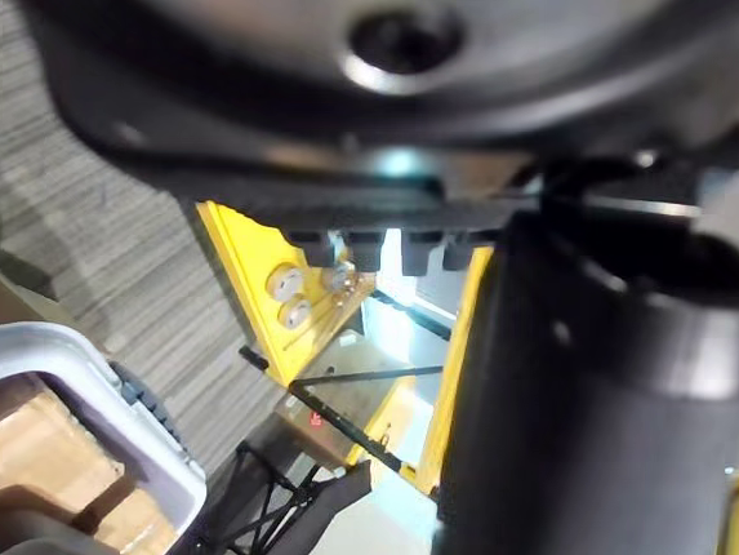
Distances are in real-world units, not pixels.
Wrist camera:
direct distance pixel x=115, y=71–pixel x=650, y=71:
59 mm.
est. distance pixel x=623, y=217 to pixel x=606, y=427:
28 mm.
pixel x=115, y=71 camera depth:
46 mm.
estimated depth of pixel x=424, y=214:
70 mm.
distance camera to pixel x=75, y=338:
279 mm.
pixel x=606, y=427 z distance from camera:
45 mm.
